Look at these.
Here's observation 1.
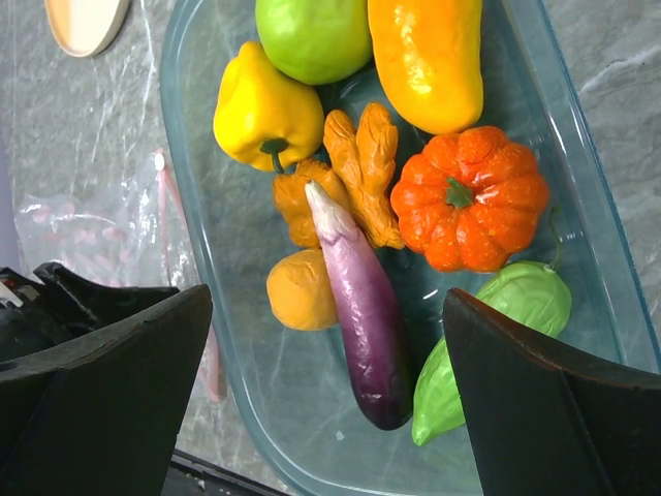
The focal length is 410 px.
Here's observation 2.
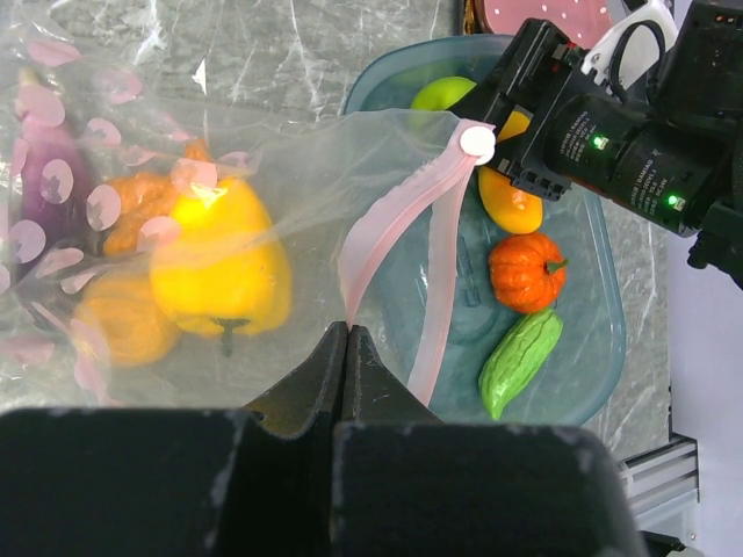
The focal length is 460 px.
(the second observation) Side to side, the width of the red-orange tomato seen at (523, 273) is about 0.075 meters.
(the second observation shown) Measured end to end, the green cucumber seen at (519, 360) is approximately 0.117 meters.
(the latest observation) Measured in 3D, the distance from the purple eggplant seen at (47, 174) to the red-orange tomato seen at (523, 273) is 0.386 meters.
